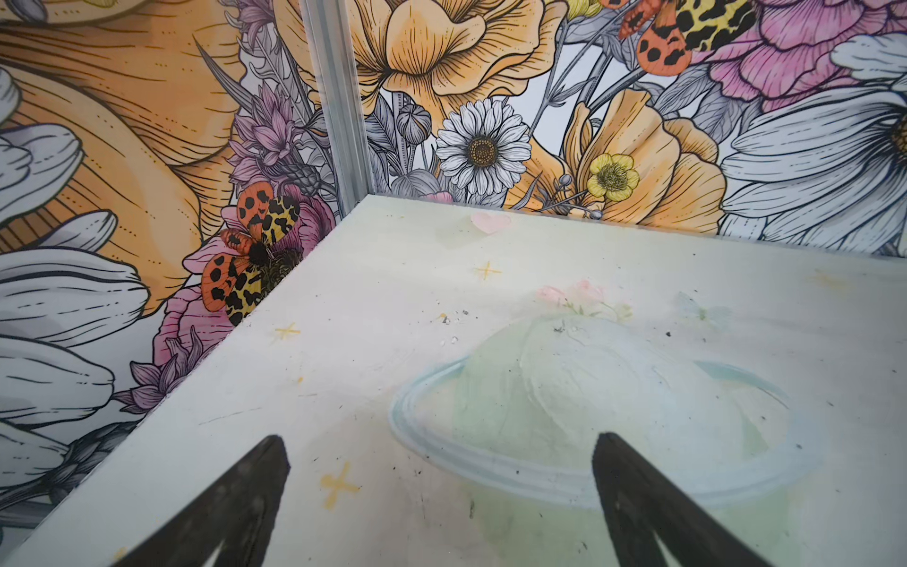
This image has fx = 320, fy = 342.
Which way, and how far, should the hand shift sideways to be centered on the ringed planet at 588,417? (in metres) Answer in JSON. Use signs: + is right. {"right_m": 0.101}
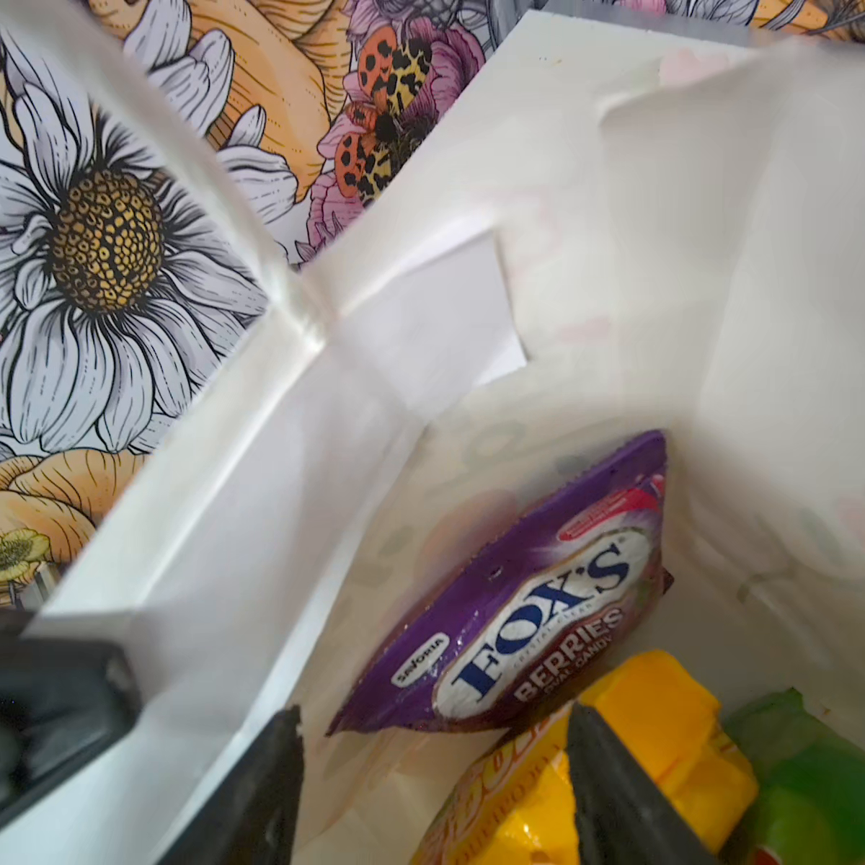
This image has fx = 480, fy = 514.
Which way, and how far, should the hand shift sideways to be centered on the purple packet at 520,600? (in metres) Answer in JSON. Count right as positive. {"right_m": 0.034}
